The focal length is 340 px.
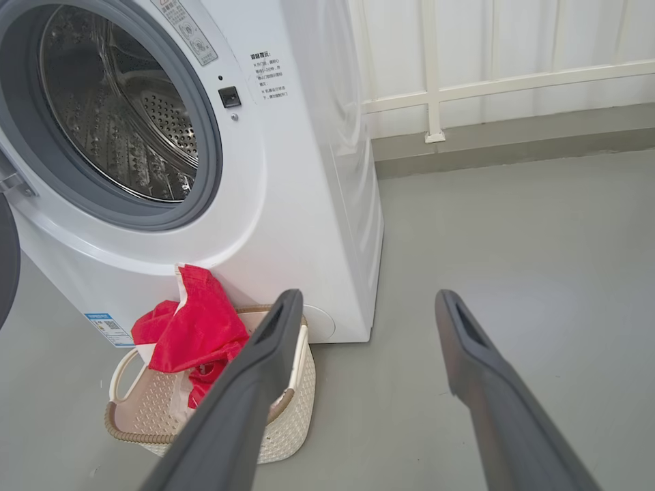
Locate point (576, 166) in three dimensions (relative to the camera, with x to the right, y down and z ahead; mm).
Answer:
(819, -265, 1052)

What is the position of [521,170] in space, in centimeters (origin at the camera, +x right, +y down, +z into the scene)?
(65.8, -25.6, 111.0)

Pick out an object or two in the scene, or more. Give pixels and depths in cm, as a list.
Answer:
- white railing [570, 76]: 112.9 cm
- cream basket [286, 429]: 46.4 cm
- white washing machine [304, 204]: 48.2 cm

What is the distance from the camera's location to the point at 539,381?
0.514 meters

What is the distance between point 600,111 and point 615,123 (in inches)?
6.33

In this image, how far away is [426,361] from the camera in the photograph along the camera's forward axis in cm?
60.1

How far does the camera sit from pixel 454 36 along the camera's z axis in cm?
119.5

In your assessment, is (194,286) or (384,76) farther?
(384,76)

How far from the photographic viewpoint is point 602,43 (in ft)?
3.502

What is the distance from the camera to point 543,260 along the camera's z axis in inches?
29.11

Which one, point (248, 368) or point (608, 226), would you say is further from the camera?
point (608, 226)

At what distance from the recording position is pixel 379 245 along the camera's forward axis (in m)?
0.871

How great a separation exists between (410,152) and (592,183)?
60.1cm

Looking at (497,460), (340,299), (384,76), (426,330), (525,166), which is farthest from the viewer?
(384,76)

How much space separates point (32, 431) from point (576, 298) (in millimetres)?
1162

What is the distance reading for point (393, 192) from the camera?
1.190 m

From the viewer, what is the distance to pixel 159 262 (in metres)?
0.627

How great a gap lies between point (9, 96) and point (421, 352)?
0.764 m
